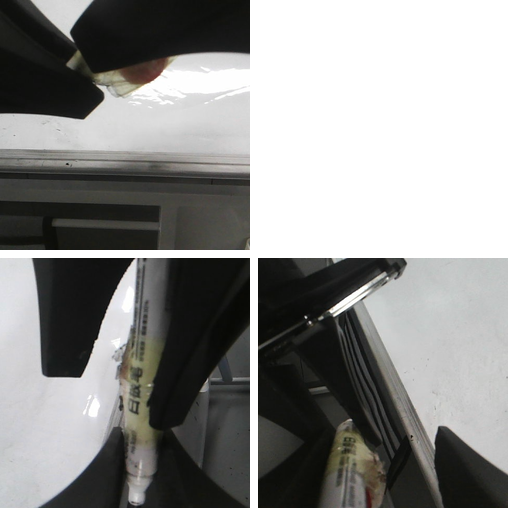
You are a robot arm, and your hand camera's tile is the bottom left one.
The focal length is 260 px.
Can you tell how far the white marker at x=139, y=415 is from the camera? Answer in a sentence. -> Measured from the camera, the white marker at x=139, y=415 is 0.089 metres away.
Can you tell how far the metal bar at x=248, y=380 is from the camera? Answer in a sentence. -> Measured from the camera, the metal bar at x=248, y=380 is 1.057 metres away.
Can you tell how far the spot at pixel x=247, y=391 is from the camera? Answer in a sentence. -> Measured from the camera, the spot at pixel x=247, y=391 is 1.054 metres away.
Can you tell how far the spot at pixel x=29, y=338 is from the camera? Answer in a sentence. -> Measured from the camera, the spot at pixel x=29, y=338 is 0.248 metres away.
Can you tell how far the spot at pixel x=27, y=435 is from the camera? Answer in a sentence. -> Measured from the camera, the spot at pixel x=27, y=435 is 0.221 metres away.
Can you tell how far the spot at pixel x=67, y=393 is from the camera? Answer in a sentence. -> Measured from the camera, the spot at pixel x=67, y=393 is 0.242 metres away.
